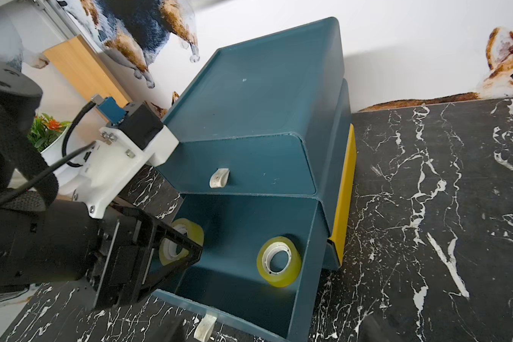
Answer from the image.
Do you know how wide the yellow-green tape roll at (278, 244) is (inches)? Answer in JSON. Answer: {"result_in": 1.9}
